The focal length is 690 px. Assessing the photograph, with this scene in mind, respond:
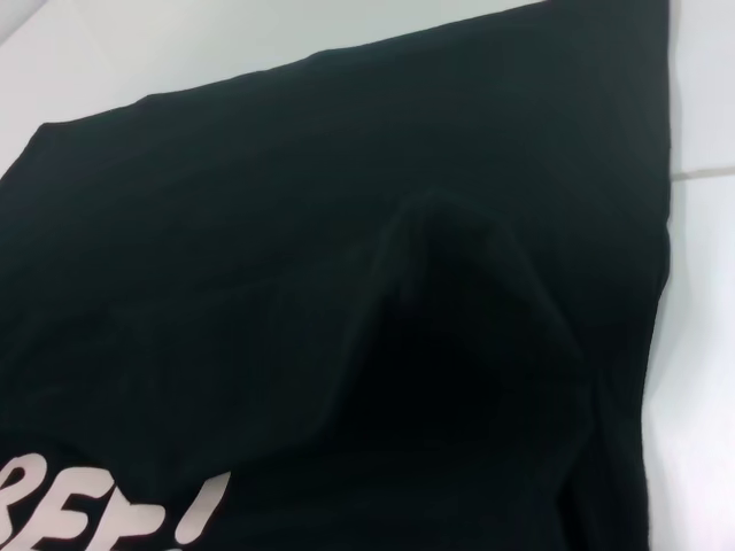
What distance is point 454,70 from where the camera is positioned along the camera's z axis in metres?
0.437

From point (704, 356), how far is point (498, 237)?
0.095m

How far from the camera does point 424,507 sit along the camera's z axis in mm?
248

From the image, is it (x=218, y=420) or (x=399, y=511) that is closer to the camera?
(x=399, y=511)

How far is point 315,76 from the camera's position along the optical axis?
0.508 metres

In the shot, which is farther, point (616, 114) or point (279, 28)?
point (279, 28)

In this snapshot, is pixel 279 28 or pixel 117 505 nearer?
pixel 117 505

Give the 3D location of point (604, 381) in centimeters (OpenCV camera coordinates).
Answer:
(8.5, 3.9, 25.8)

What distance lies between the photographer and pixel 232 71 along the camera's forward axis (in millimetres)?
578

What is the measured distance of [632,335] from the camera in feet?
0.874

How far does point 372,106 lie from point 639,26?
0.161m

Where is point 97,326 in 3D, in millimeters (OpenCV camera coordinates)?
(-156, 28, 394)

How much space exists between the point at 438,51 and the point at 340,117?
80 millimetres

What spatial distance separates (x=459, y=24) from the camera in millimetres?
473

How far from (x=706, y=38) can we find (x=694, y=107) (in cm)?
6.1

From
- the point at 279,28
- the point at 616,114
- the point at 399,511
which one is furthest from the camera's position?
the point at 279,28

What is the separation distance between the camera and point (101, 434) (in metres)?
0.335

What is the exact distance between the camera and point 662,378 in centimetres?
25.1

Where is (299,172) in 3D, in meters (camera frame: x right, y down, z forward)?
(-0.046, -0.064, 0.424)

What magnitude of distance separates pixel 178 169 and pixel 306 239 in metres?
0.157

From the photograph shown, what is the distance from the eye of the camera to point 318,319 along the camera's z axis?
331 mm

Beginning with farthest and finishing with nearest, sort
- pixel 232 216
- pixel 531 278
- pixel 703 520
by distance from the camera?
pixel 232 216 > pixel 531 278 > pixel 703 520
